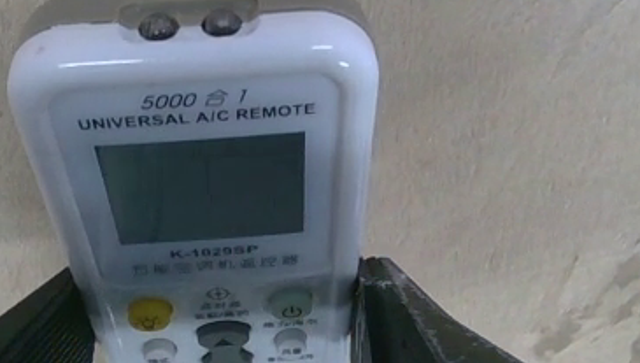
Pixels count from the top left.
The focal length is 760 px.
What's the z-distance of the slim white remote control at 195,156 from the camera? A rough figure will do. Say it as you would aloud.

Ten centimetres

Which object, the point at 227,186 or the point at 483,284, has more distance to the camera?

The point at 483,284

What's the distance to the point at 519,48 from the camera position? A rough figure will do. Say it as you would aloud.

Seventeen centimetres

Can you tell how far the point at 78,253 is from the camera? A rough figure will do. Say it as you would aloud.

Twelve centimetres

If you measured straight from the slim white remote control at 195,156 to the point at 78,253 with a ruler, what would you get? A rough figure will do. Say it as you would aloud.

Three centimetres

